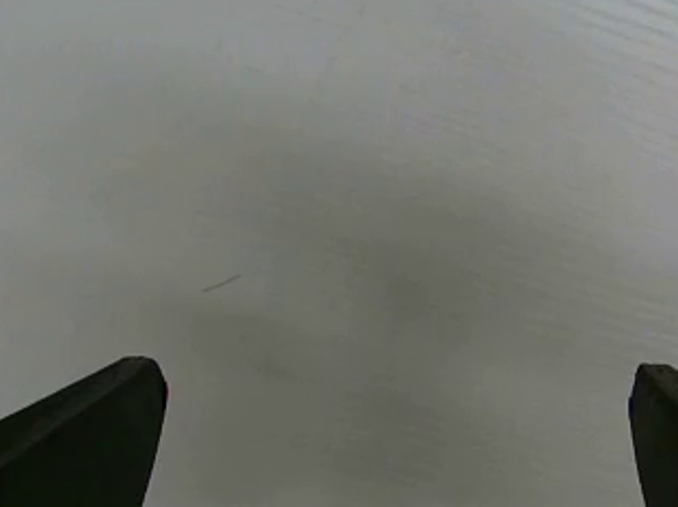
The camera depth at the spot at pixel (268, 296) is 27 cm.
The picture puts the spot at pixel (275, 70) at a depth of 26 cm.
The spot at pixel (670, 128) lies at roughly 24 cm from the camera.
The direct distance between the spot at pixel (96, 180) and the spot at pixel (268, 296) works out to 6 cm.
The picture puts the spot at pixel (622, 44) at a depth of 23 cm.
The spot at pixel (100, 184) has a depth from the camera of 27 cm.
